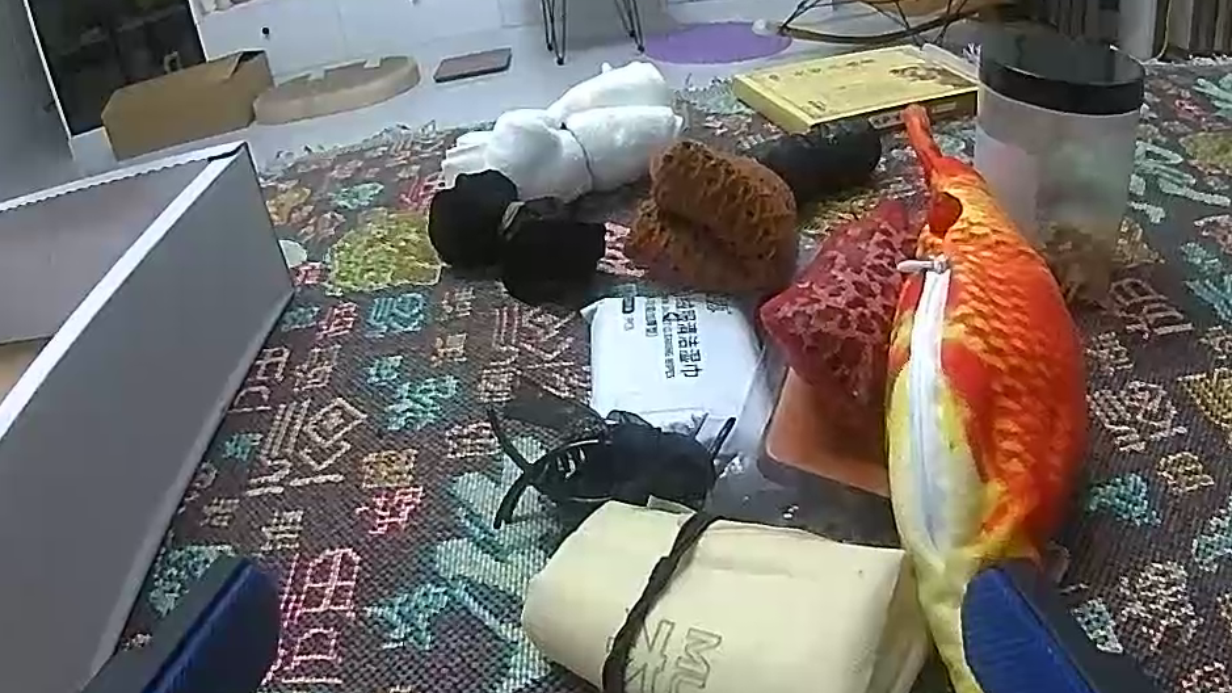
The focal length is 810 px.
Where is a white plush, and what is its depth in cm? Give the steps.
Pixel: (601, 137)
Endpoints: (545, 109), (583, 193)
Size in the image = sqrt((583 - 545)**2 + (193 - 109)**2) = 92 px
Real size ~ 5.8 cm
Depth = focal length * real size / size in the image = 810 * 5.8 / 92 = 51.1 cm
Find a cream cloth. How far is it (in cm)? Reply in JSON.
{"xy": [783, 646], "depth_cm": 20.1}
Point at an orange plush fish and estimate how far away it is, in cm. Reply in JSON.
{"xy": [987, 368], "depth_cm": 21.7}
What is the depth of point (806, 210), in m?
0.473
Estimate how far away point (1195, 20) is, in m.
1.892
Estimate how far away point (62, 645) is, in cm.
23.1
